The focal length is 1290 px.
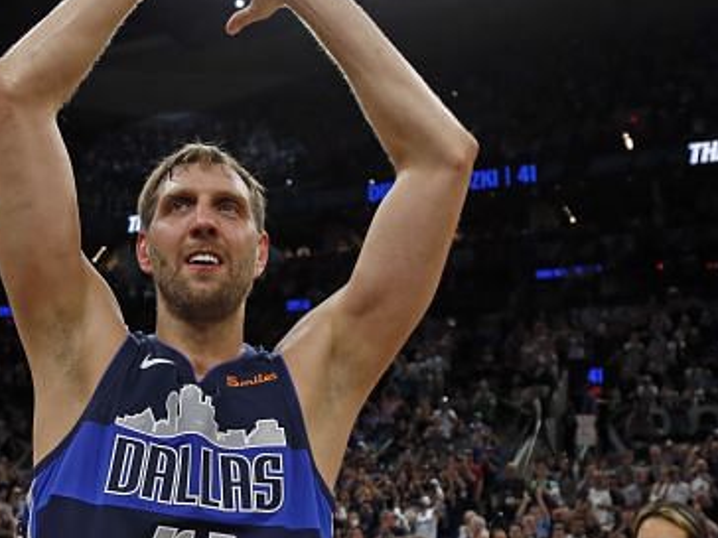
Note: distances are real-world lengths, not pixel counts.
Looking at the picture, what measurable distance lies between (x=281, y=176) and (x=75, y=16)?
2644 centimetres

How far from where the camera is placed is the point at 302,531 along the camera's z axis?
2.06 metres

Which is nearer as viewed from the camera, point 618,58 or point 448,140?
point 448,140

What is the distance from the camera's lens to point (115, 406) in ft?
6.86

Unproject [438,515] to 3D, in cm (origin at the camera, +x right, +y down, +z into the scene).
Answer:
(95, 301, 1609)

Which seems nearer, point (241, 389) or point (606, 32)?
point (241, 389)

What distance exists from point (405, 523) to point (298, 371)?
12993 millimetres

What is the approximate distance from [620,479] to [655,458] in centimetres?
76

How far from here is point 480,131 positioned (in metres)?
26.7

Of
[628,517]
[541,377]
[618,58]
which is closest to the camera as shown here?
[628,517]

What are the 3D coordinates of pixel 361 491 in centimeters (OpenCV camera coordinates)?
(2, 277, 1624)

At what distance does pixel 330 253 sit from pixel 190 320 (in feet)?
87.2

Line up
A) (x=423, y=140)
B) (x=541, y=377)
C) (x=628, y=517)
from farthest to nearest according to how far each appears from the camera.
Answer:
1. (x=541, y=377)
2. (x=628, y=517)
3. (x=423, y=140)

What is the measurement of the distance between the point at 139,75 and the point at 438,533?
19.0 m

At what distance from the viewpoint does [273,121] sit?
99.0 feet

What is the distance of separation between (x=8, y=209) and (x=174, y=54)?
30440 millimetres

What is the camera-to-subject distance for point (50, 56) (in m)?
2.16

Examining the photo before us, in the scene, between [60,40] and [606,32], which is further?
[606,32]

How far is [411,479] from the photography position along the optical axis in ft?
58.5

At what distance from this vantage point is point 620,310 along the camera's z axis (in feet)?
79.7

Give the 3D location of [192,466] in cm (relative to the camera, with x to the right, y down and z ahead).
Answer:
(-27, 31, 205)

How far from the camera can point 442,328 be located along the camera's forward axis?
25760mm

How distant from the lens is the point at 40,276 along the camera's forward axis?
211 cm
